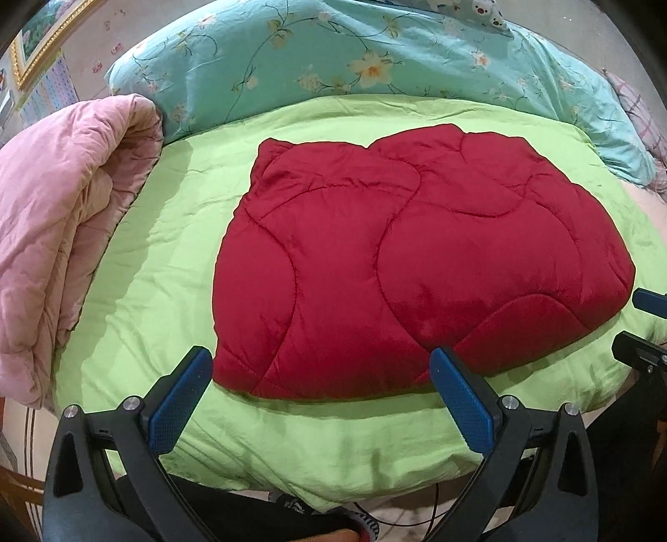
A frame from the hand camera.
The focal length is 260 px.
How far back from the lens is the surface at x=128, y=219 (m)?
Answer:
~0.444 m
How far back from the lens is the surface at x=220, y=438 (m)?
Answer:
~0.186 m
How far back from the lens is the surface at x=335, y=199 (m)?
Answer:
~0.225 m
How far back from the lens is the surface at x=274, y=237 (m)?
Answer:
~0.219 m
